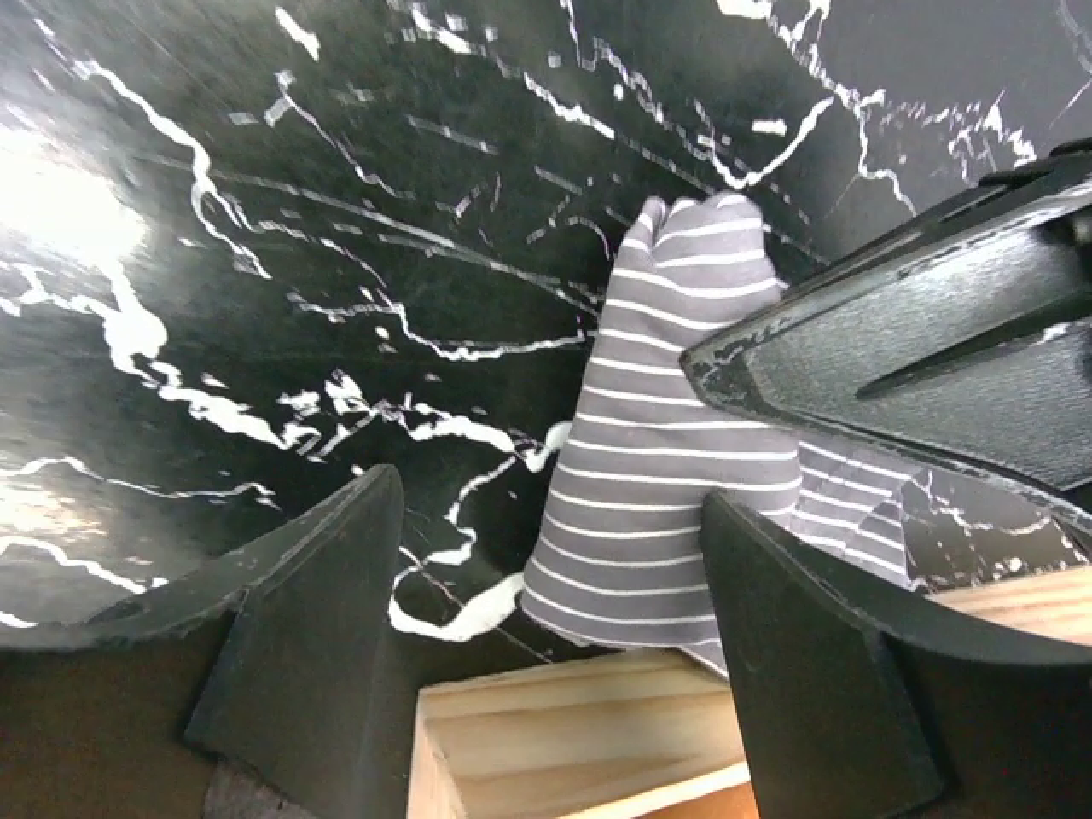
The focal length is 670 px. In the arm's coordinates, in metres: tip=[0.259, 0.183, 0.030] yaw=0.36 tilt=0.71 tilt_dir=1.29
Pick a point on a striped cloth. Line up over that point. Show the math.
Striped cloth: pixel (616, 575)
Spot straight below the gripper: (506, 471)
Offset right in the image ~ 0.014 m
Offset up in the image ~ -0.018 m
Image right, in the arm's axes = (cos(yaw), sin(yaw)) = (cos(0.36), sin(0.36)) = (0.936, 0.352)
Image up, in the arm's axes = (-sin(yaw), cos(yaw)) = (-0.352, 0.936)
Move = offset right * image right + offset up * image up = 0.014 * (0.936, 0.352) + (-0.018) * (-0.352, 0.936) = (0.019, -0.012) m
Goal = tip + move = (0.259, 0.183) + (0.019, -0.012) = (0.278, 0.171) m
Length of the move = sqrt(0.019**2 + (-0.012)**2) = 0.022 m
Already lined up (within 0.02 m)? 0.022 >= 0.02, so no
